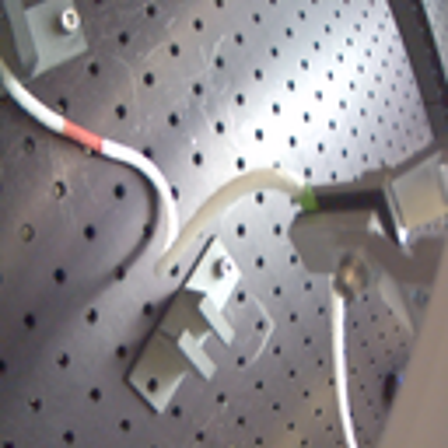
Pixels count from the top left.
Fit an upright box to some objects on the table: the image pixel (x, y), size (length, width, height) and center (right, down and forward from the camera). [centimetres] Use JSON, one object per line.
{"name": "gray metal bracket", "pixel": [173, 351], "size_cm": [8.7, 3.2, 2.9], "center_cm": [-1.7, 4.7, 21.6]}

